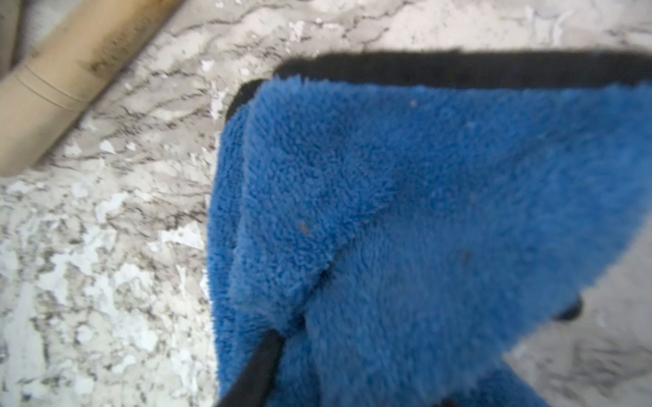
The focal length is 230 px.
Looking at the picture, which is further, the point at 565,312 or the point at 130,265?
the point at 130,265

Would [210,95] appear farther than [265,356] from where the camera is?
Yes

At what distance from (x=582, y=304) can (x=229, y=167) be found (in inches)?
5.95

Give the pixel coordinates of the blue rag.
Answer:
[405,197]

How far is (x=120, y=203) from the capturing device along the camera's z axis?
0.11m

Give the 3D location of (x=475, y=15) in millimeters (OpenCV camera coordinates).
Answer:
(64, -76, 99)

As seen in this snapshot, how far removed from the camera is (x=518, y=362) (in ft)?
0.29

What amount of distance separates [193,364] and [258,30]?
14.6 centimetres

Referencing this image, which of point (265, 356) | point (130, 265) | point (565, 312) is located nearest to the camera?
point (265, 356)

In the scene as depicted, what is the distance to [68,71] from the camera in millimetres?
99

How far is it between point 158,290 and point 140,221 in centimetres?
3.1

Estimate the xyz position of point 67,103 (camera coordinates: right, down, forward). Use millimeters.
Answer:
(-120, -42, 105)

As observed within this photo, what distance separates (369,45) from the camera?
0.337 ft

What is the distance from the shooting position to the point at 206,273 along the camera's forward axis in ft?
0.33

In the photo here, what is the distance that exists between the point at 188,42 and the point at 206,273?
105 mm

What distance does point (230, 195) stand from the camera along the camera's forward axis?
10.2 centimetres

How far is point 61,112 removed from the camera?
0.345 ft

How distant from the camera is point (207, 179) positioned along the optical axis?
0.348 feet
